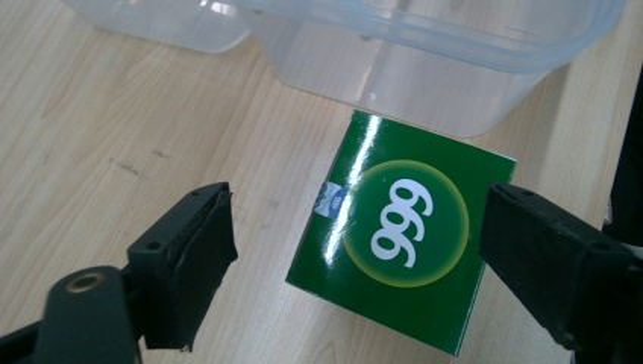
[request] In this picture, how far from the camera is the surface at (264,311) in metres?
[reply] 0.216
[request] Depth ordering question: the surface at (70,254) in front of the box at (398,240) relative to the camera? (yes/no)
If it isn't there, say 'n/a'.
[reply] No.
